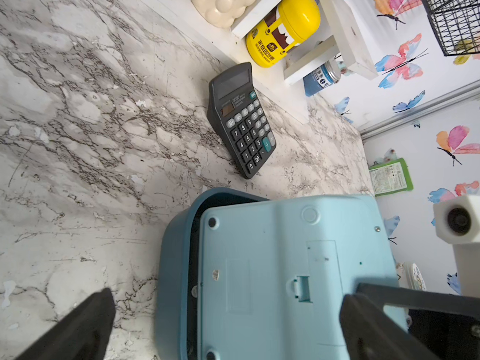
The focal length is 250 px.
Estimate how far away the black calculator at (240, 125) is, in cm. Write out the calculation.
Real size ≈ 14.3 cm
Opposite edges: (222, 72), (256, 172)
Size in pixels = √((256 - 222)² + (172 - 72)²) = 106 px
Depth = focal length · real size / size in pixels = 250 · 14.3 / 106 = 33.7 cm
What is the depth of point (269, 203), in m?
0.177
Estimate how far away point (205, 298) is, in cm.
19.2
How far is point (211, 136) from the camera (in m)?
0.348
